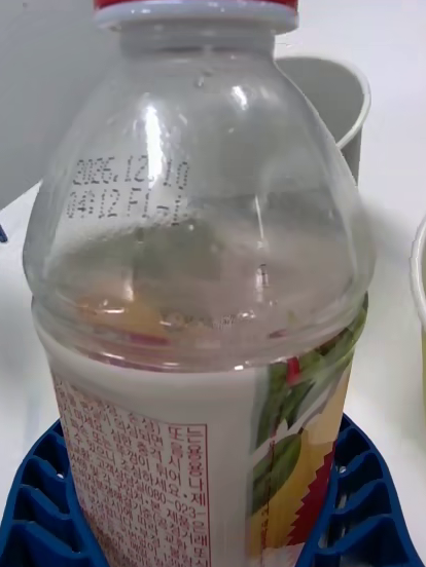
**Of the two, the spot at (4, 264) and the gray bin seen at (332, 101), which is closest to the camera?**
the gray bin seen at (332, 101)

**Of the two, the spot at (39, 67) and the spot at (379, 98), which is closest to the camera?**
the spot at (379, 98)

**Of the two, the spot at (32, 129) and the spot at (425, 206), which is closest to the camera?**
the spot at (425, 206)

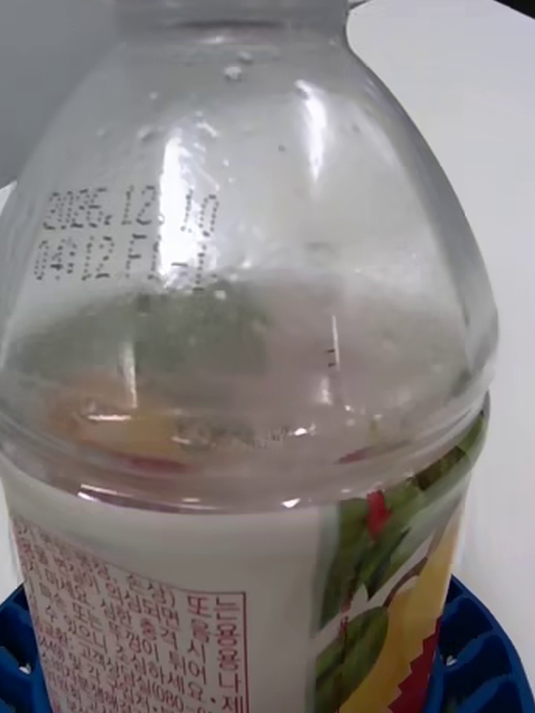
**Of the two, the spot at (514, 340) and the spot at (529, 603), which is closest to the camera?**
the spot at (529, 603)

**Of the two, the spot at (467, 42) and the spot at (468, 159), which is closest to the camera?**
the spot at (468, 159)

**Of the two, the spot at (402, 84) and the spot at (495, 401), which is closest to the camera?**
the spot at (495, 401)

